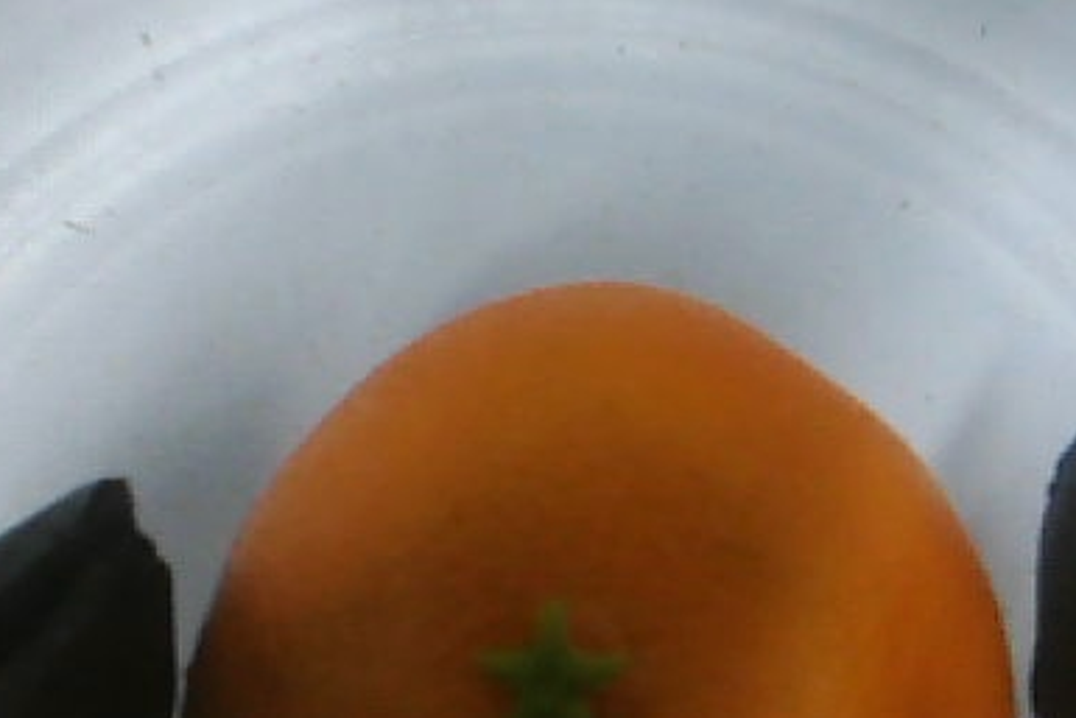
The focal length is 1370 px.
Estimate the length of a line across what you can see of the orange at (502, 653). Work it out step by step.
Physical size ≈ 6.8 cm
Opposite edges: (199, 653), (1007, 653)
Size in the image = 1007 - 199 = 808 px
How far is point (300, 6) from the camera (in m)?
0.172
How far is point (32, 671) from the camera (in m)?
0.083
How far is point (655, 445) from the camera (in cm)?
10.9
